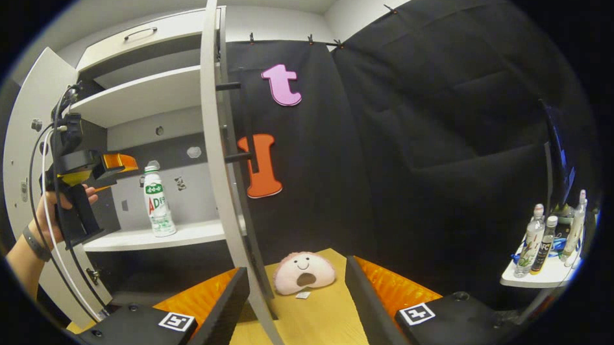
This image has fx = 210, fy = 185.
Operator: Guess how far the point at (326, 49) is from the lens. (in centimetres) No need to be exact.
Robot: ~109 centimetres
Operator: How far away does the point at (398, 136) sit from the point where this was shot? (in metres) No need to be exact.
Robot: ~0.89 metres
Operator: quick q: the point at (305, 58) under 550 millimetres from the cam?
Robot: no
